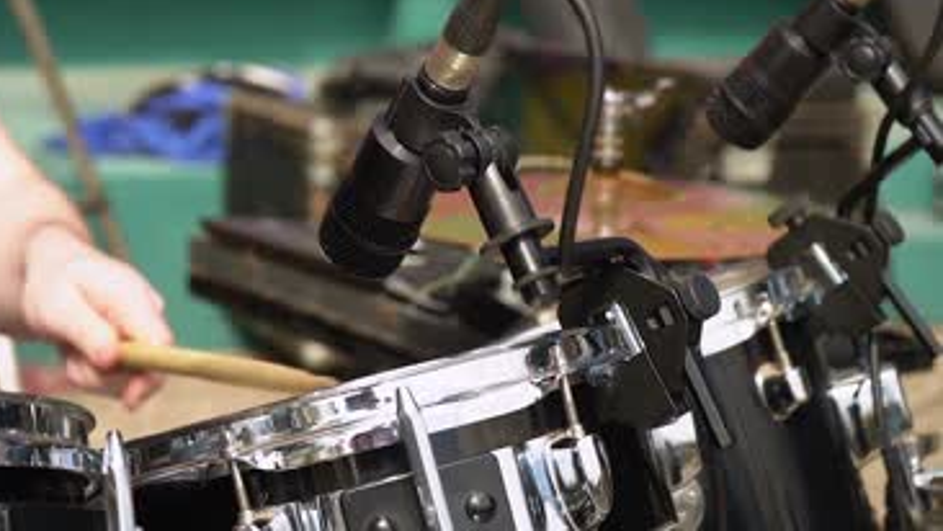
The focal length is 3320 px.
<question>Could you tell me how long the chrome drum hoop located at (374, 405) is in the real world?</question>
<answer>About 0.29 m.</answer>
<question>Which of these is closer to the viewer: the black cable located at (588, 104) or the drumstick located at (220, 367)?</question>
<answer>The black cable.</answer>
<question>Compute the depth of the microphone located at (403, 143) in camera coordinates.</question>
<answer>About 1.88 m.</answer>
